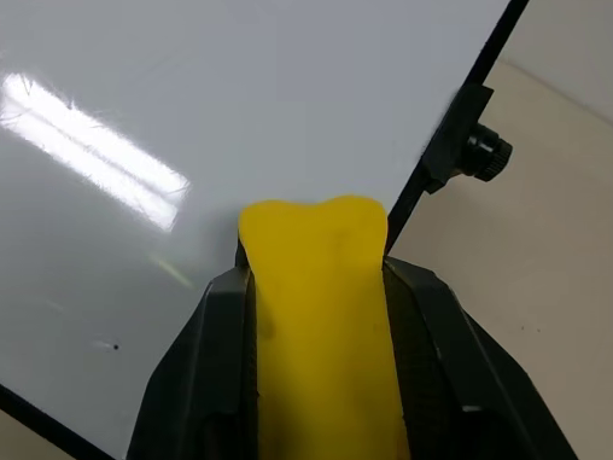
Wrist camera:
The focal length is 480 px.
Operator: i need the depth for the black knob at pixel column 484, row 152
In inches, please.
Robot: about 5.1 inches
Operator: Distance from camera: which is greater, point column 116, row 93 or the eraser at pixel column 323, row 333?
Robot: point column 116, row 93
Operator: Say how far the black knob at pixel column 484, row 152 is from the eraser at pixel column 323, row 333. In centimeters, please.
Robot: about 7.2 centimeters
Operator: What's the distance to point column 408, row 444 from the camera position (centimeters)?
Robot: about 7.9 centimeters
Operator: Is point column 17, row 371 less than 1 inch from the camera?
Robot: no
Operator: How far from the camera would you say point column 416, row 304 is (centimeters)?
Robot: about 7.8 centimeters
